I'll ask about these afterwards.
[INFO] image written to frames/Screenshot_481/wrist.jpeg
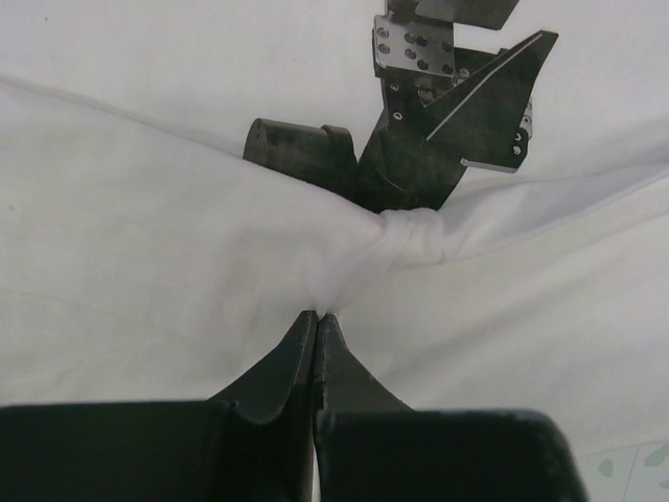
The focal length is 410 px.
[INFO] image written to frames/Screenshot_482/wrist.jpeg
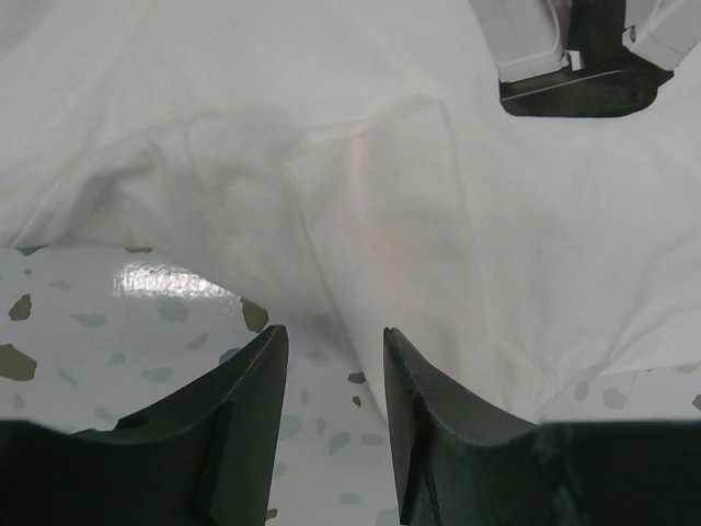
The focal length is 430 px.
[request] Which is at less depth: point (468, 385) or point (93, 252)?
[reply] Point (468, 385) and point (93, 252) differ in depth, and the closer of them is point (93, 252).
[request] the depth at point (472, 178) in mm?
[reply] The distance from the camera to point (472, 178) comes out to 194 mm.
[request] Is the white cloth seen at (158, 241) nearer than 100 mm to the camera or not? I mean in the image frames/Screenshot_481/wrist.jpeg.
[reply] no
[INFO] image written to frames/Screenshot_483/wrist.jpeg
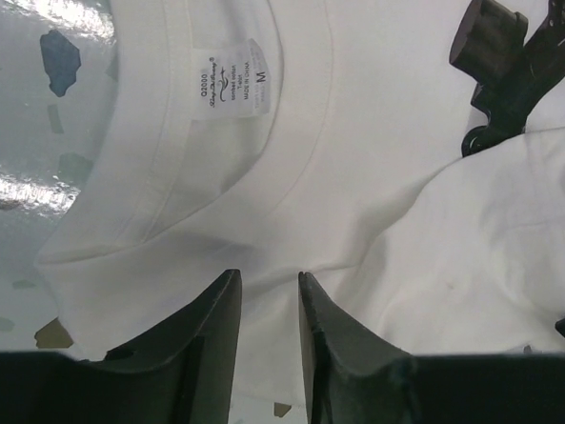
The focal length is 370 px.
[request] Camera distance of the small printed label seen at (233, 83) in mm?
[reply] The camera sees the small printed label seen at (233, 83) at a depth of 152 mm.
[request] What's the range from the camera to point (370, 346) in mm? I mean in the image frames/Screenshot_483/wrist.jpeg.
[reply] Point (370, 346) is at a depth of 75 mm.
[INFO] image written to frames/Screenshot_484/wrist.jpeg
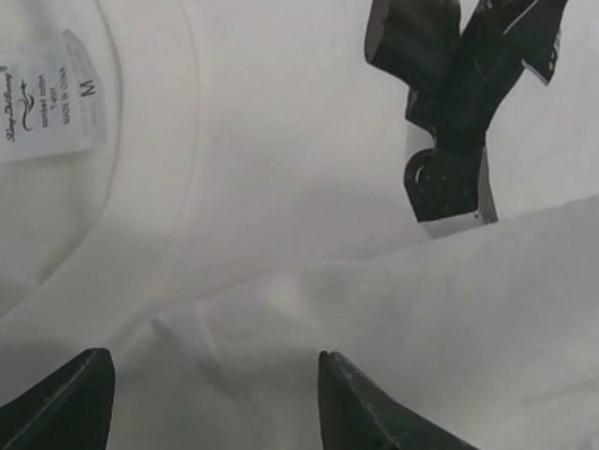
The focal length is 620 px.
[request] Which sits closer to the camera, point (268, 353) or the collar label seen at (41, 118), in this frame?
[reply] Depth-wise, of point (268, 353) and the collar label seen at (41, 118), the nearer is the collar label seen at (41, 118).
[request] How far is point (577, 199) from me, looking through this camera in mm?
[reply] Looking through the camera, point (577, 199) is about 288 mm away.
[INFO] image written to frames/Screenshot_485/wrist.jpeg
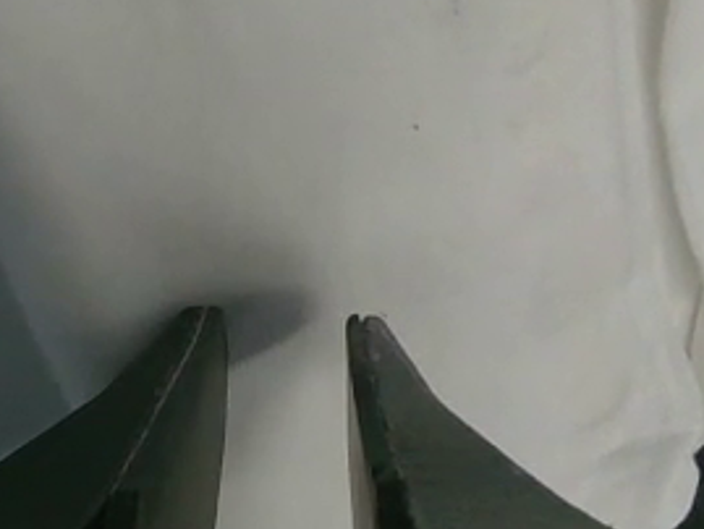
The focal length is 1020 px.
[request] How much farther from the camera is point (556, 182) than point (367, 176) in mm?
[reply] The offset in depth of point (556, 182) relative to point (367, 176) is 25 mm.
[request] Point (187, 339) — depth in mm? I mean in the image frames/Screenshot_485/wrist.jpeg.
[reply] Point (187, 339) lies at roughly 129 mm from the camera.
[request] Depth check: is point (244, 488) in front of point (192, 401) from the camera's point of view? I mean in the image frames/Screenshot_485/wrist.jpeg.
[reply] no
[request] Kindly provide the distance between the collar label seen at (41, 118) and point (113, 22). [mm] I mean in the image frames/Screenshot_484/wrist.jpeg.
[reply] The estimated distance from point (113, 22) to the collar label seen at (41, 118) is 34 mm.
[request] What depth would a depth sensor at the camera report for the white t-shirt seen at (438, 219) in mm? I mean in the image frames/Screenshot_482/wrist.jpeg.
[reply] Seen from the camera, the white t-shirt seen at (438, 219) lies at a depth of 196 mm.
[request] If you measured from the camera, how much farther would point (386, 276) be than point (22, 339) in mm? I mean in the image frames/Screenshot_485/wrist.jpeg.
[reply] Point (386, 276) is more remote from the camera than point (22, 339) by 33 mm.
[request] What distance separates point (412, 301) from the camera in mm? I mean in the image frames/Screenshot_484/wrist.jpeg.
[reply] The depth of point (412, 301) is 214 mm.
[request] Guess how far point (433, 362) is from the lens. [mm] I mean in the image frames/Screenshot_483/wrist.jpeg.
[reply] From where the picture was taken, point (433, 362) is about 33 mm away.
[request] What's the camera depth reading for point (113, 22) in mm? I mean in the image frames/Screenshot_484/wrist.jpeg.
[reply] The picture puts point (113, 22) at a depth of 163 mm.
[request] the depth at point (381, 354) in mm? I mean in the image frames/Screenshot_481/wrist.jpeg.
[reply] The picture puts point (381, 354) at a depth of 166 mm.
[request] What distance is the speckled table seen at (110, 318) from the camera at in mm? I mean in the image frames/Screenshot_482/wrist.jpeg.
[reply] Looking through the camera, the speckled table seen at (110, 318) is about 189 mm away.
